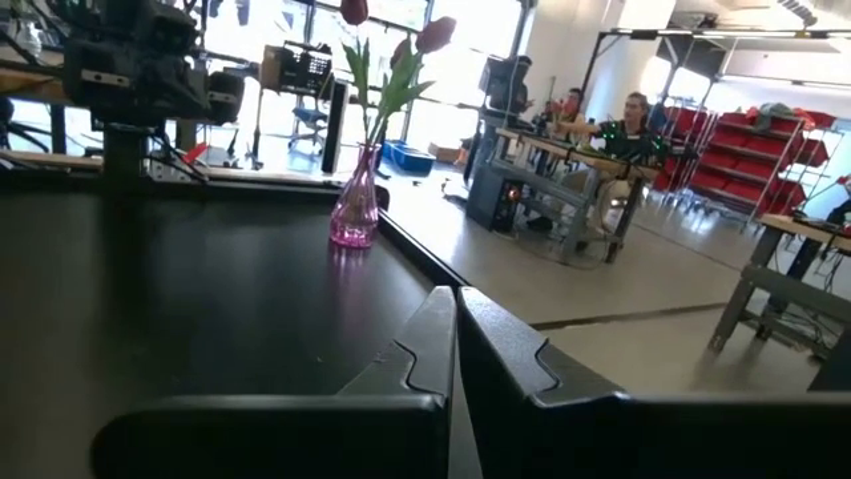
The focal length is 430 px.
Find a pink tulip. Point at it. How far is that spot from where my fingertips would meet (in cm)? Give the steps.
Where the fingertips would meet: pixel (464, 309), depth ~ 10.9 cm
Pink tulip: pixel (435, 37), depth ~ 53.4 cm
Ahead = object depth - fingertip depth = 53.4 - 10.9 = 42.5 cm
Right of the fingertips ~ 0.5 cm
Down from the fingertips ~ -26.3 cm
Straight-line distance = sqrt(ahead**2 + right**2 + down**2) = sqrt(42.5**2 + 0.5**2 + (-26.3)**2) = 50.0 cm
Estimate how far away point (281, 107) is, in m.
4.146
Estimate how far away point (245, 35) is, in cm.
425.8
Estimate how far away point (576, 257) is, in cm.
348.8
